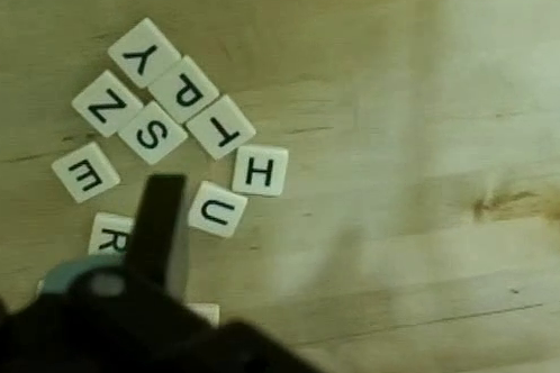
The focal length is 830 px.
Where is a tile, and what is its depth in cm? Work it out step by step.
Position in the image: (146, 54)
Edge pixels: (126, 33), (161, 75)
Span in pixels = √((161 - 126)² + (75 - 33)²) = 55 px
True span ≈ 1.9 cm
Distance from the camera = focal length × true span / span in pixels = 830 × 1.9 / 55 = 28.7 cm
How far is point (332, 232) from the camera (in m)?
0.316
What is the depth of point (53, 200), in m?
0.309
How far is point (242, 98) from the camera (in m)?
0.295
